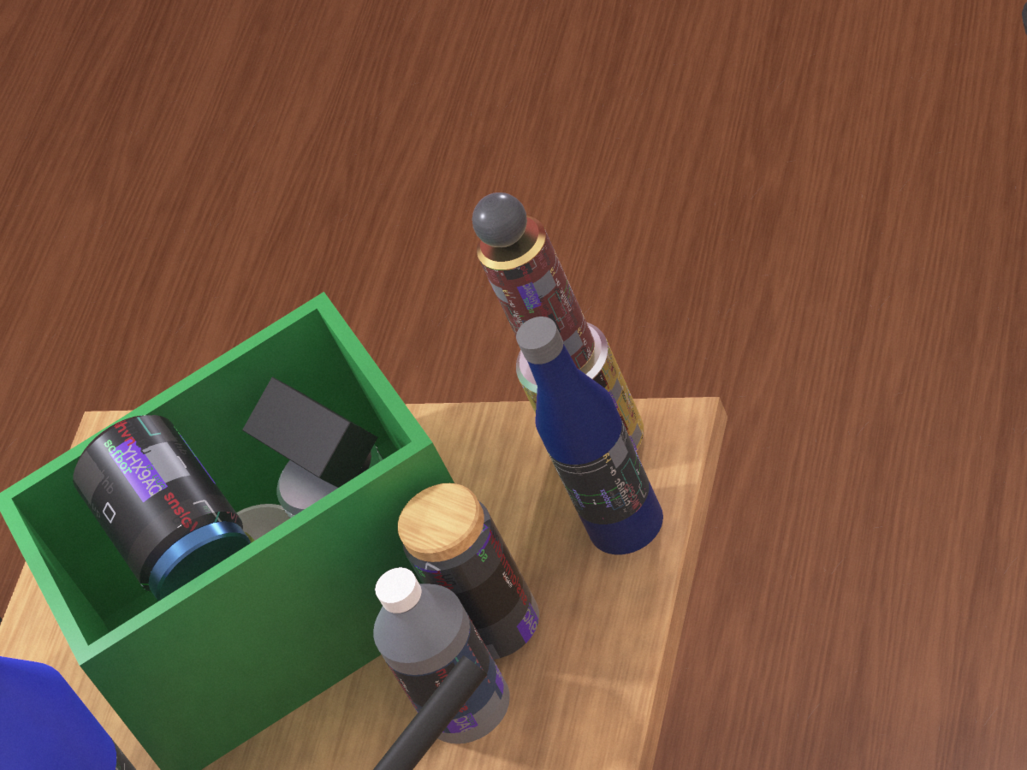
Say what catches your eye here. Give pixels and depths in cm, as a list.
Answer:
- bottle [589, 446]: 191.8 cm

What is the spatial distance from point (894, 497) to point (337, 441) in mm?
1225

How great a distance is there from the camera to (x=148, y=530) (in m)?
1.91

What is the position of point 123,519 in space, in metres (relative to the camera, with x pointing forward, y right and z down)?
(1.927, -0.286, 0.099)

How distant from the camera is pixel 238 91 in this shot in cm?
388.1

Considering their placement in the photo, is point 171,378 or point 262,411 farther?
point 171,378

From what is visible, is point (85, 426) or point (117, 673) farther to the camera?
point (85, 426)

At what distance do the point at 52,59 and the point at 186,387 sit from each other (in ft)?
7.06

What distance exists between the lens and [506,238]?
6.204 ft

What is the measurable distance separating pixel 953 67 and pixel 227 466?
1644mm

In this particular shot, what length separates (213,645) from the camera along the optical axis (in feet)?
6.35

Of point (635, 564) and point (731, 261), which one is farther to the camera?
point (731, 261)

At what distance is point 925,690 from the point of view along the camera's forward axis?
2855mm

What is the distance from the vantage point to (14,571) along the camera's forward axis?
339.9 centimetres

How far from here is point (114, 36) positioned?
4.06 meters

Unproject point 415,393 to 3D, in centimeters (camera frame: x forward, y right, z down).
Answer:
(337.6, -12.6, 1.2)

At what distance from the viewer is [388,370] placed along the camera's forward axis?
134.55 inches

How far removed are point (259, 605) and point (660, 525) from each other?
0.32m
